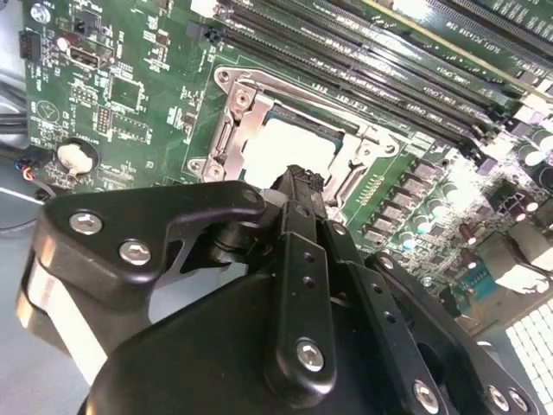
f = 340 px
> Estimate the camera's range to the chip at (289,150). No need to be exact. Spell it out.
one hundred eighty-two millimetres
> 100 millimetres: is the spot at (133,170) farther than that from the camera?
yes
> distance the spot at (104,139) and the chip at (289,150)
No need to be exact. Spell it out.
one hundred seven millimetres
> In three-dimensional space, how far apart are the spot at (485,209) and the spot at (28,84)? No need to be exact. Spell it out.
two hundred sixty-six millimetres
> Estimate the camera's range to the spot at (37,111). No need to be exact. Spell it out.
one hundred eighty-nine millimetres
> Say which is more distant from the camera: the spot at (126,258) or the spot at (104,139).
the spot at (104,139)
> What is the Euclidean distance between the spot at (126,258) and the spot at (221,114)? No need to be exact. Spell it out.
one hundred twenty-three millimetres
